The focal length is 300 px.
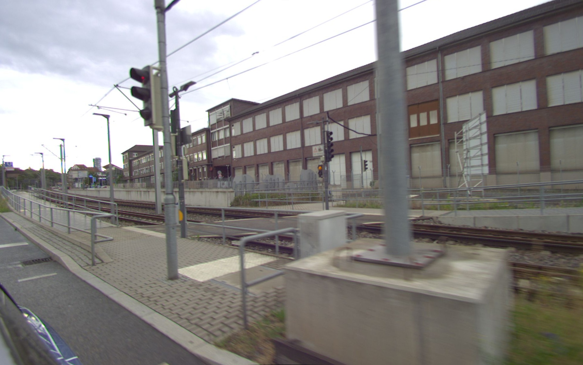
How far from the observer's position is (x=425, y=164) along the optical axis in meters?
34.0

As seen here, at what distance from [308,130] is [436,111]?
18.5 metres

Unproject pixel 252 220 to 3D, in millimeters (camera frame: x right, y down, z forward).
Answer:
(-1428, 1555, 12475)

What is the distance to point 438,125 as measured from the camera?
3259 cm

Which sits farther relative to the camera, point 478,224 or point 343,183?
point 343,183

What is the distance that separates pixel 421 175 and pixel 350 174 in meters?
9.21

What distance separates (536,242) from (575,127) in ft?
87.7

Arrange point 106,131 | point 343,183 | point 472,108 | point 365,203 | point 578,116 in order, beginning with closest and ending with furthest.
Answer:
point 106,131 < point 365,203 < point 578,116 < point 472,108 < point 343,183

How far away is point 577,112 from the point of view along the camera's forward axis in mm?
25058

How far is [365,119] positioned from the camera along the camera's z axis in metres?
38.8

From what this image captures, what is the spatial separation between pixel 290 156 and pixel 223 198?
1143 inches

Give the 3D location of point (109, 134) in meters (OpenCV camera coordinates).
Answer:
(-7.49, -1.91, 12.80)

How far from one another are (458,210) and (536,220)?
3.08 metres

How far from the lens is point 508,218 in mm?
9752

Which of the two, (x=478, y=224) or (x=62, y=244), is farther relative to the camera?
(x=478, y=224)

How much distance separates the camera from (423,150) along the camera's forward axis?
34.1 meters

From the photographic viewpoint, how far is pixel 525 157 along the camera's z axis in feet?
91.3

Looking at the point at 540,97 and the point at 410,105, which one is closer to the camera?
the point at 410,105

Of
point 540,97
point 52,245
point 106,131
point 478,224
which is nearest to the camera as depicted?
point 52,245

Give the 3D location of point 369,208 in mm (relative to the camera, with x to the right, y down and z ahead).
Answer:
(3973, 1263, 14553)

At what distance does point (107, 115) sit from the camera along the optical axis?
41.8ft

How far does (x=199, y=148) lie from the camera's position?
72.8 metres

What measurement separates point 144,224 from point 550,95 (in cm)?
3315
